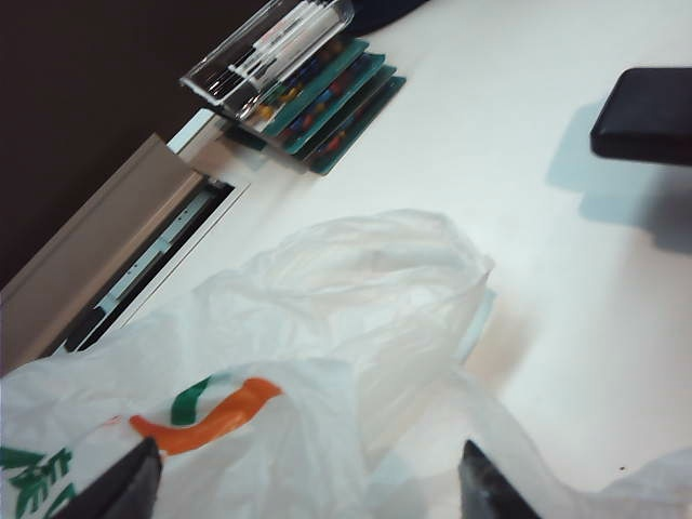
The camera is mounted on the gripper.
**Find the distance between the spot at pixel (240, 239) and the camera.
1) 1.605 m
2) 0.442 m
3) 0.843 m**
2

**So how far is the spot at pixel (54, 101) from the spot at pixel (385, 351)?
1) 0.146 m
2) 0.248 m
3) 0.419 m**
3

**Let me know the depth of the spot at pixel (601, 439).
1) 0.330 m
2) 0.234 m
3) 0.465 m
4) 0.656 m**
2

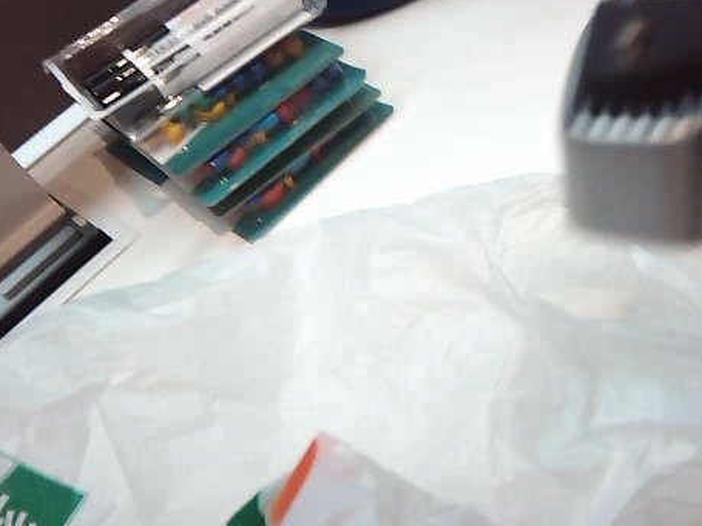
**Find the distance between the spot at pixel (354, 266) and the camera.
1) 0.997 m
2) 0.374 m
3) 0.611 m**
2

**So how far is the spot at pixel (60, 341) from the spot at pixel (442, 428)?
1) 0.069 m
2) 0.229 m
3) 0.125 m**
2

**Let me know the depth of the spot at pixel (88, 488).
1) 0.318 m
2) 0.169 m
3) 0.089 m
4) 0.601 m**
1

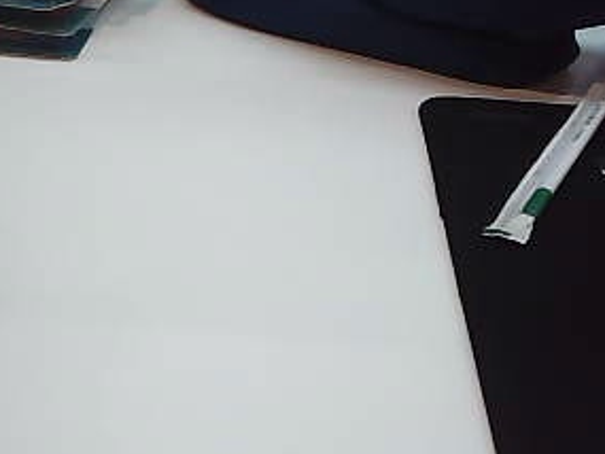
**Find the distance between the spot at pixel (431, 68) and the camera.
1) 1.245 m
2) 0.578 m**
2

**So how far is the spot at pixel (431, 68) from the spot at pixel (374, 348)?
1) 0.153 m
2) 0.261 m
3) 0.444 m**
2

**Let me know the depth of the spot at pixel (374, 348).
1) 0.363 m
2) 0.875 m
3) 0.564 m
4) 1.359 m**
1

